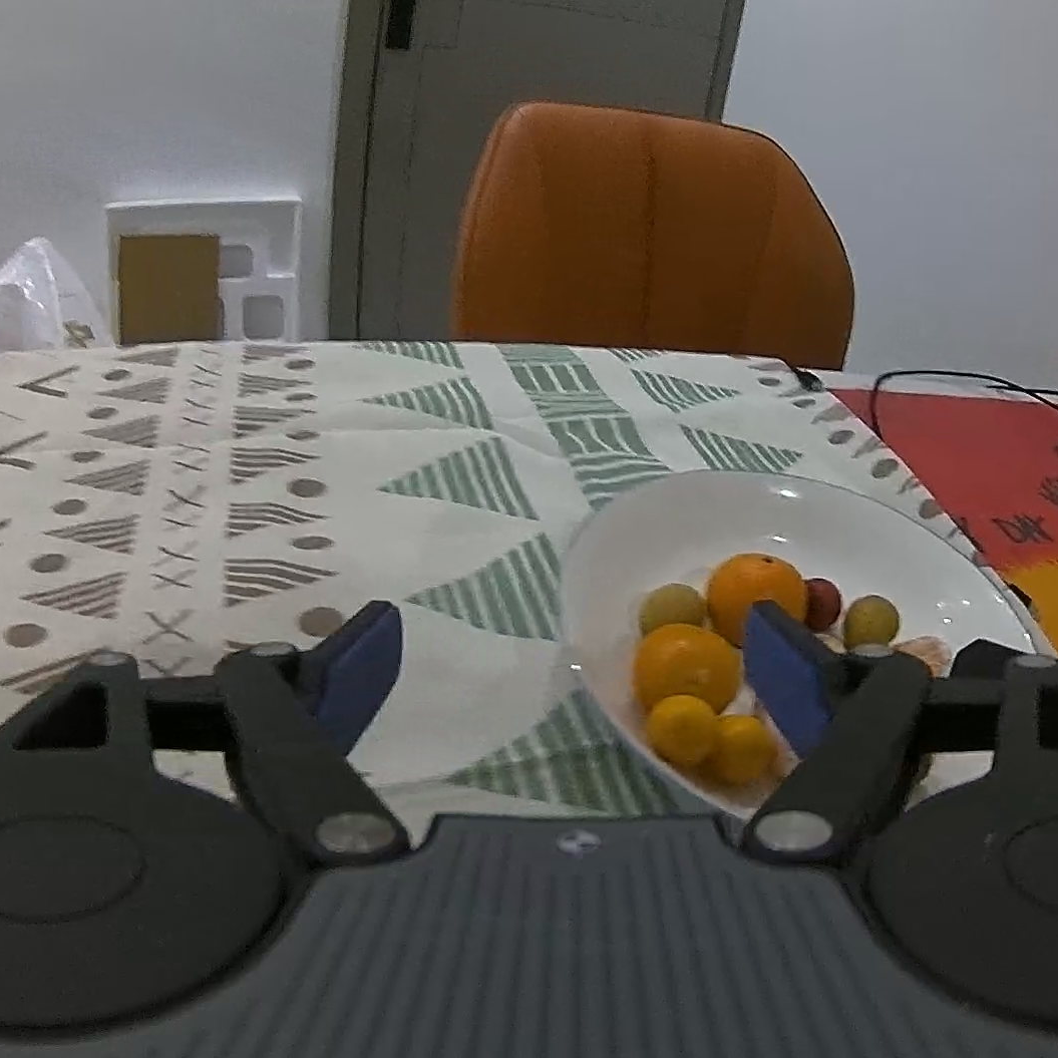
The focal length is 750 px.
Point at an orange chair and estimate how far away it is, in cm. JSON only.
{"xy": [649, 240], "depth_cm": 80.4}
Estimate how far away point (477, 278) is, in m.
0.66
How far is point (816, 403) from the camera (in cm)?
50.7
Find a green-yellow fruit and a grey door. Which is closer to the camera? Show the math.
Green-yellow fruit: pixel (674, 603), depth ≈ 28.5 cm
Grey door: pixel (554, 19), depth ≈ 146.1 cm
Compare the depths: 28.5 < 146.1
Closer to the camera: green-yellow fruit
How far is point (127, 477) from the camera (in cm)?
33.2
